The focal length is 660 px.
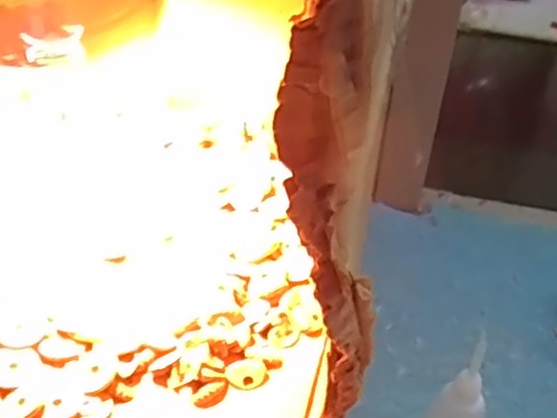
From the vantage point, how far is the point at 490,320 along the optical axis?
18.82 inches

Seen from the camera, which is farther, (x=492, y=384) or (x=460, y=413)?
(x=492, y=384)

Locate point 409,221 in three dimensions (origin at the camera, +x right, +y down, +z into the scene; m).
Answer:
(0.113, 0.011, 0.559)

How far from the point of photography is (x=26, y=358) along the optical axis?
16.08 inches

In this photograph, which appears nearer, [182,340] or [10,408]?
[10,408]

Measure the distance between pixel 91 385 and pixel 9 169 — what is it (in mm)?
203

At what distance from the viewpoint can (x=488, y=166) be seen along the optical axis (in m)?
1.07

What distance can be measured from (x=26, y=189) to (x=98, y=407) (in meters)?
0.20

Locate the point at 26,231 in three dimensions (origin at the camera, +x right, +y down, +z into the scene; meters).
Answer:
(-0.182, 0.017, 0.499)

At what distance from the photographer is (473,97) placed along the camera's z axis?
3.325 feet

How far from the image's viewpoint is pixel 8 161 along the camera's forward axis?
1.723 ft

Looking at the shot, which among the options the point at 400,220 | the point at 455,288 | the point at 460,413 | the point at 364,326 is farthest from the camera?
the point at 400,220

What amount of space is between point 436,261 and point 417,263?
0.02 metres

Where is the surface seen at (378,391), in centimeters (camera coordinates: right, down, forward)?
(6.6, 12.1, 42.5)

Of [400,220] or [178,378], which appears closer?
[178,378]

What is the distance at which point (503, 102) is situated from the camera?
1.01 meters

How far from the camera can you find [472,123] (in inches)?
40.87

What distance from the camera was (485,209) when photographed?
0.58m

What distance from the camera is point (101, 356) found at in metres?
0.42

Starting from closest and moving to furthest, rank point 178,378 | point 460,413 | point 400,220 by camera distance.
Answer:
point 460,413 < point 178,378 < point 400,220

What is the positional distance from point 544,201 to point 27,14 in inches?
36.39

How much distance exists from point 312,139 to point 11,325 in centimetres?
32.1

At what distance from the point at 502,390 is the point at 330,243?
0.995 ft
